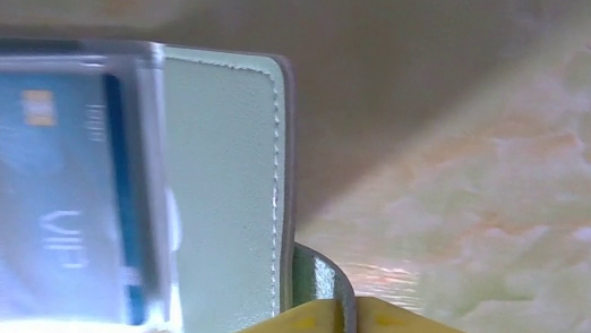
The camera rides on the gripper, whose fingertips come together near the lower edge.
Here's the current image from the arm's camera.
Question: What is the remaining forward travel for the fingers to reach the credit card?
Answer: 4.7cm

Question: Check: the credit card lies to the left of the end effector? True or false?
Answer: true

